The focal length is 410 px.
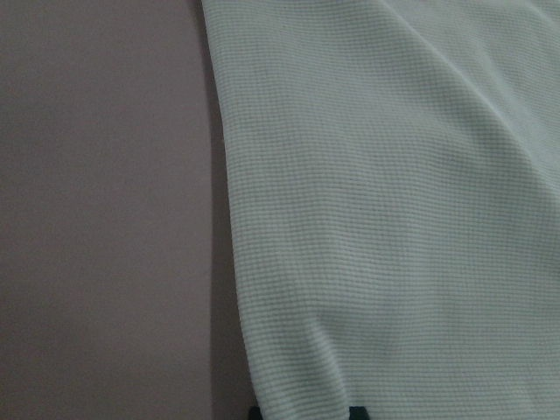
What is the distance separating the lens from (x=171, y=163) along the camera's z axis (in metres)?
0.169

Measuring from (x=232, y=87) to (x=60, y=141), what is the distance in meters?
0.073

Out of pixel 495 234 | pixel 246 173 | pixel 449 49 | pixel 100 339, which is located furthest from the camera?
pixel 449 49

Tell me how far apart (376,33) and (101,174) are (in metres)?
0.146

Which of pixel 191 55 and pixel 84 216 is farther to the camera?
pixel 191 55

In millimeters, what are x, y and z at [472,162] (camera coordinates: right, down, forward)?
(91, -24, 193)

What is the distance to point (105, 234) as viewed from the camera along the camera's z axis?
157 millimetres

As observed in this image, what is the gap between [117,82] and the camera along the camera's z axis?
0.568ft

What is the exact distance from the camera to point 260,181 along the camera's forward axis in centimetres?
16.9

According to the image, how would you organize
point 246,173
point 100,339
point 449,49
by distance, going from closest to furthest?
point 100,339, point 246,173, point 449,49

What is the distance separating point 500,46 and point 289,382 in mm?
209

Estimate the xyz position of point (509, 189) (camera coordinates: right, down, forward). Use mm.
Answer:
(109, -11, 194)

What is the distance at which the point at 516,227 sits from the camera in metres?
0.192

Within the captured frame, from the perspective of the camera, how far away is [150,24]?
184 millimetres

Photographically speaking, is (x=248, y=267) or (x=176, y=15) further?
(x=176, y=15)

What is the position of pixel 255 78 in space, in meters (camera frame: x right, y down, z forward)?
(-0.011, -0.060, 0.182)

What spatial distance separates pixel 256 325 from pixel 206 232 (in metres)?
0.042

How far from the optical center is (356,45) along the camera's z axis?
20.1 cm

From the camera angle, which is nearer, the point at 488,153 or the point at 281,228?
the point at 281,228

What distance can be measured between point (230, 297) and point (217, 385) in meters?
0.033

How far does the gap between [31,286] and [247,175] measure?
0.295 ft

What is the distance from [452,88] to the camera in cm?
19.9

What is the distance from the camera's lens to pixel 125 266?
15.6 cm
